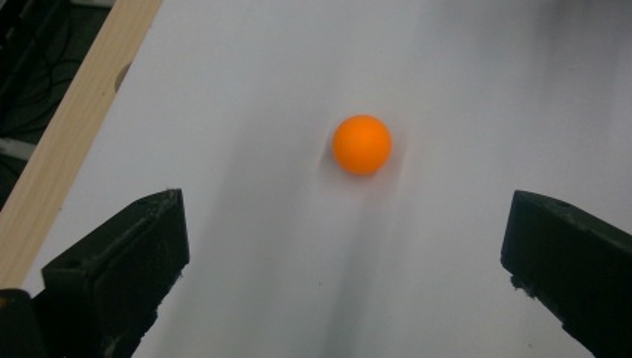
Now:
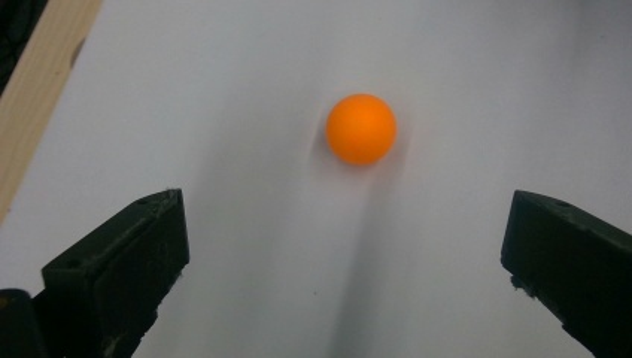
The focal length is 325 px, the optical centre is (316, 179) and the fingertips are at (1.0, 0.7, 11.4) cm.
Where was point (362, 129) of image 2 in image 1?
[362, 144]
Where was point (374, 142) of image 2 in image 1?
[373, 155]
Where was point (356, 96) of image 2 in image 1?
[358, 116]
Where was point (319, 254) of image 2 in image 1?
[322, 252]
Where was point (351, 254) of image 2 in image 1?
[350, 252]
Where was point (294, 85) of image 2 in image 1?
[306, 106]
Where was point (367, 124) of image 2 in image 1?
[367, 140]
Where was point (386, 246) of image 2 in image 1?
[382, 246]
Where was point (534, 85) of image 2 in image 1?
[514, 105]
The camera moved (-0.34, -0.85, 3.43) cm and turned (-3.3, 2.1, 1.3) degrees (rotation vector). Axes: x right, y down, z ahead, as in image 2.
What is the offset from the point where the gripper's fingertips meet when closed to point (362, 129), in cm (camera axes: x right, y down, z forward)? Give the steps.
In image 1: (362, 144)
Lens distortion: small, but the parallax is too slight for a reliable depth
Depth ~ 17.4 cm
Right of the camera = (x - centre x) * depth / focal length = (362 - 316) * 17.4 / 325 = 2.5 cm
Down from the camera = (y - centre y) * depth / focal length = (129 - 179) * 17.4 / 325 = -2.7 cm
From the fingertips = (right, down, depth) - fingertips = (2.5, -2.7, 17.4) - (1.0, 0.7, 11.4) = (1.5, -3.4, 6.0) cm
Is that point where the fingertips would close? no
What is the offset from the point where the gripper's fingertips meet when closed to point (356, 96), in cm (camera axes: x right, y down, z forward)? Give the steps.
In image 1: (358, 116)
Lens distortion: small
With the camera's turn undone = (358, 116) rotated by (3.3, -2.1, -1.3) degrees = (345, 96)
Parallax in x = 345 - 356 = -11 px
Pixels from centre = 345 - 316 = 29 px
Depth = (focal length * move right - pixels from centre * move ahead) / parallax = (325 * (-0.34) - 29 * 3.43) / (-11) = (-110.5 - 99.47) / (-11) = -209.97 / (-11) = 19.1 cm
Right of the camera = (x - centre x) * depth / focal length = (356 - 316) * 19.1 / 325 = 2.4 cm
Down from the camera = (y - centre y) * depth / focal length = (96 - 179) * 19.1 / 325 = -4.9 cm
From the fingertips = (right, down, depth) - fingertips = (2.4, -4.9, 19.1) - (1.0, 0.7, 11.4) = (1.4, -5.6, 7.7) cm
Is that point where the fingertips would close? no
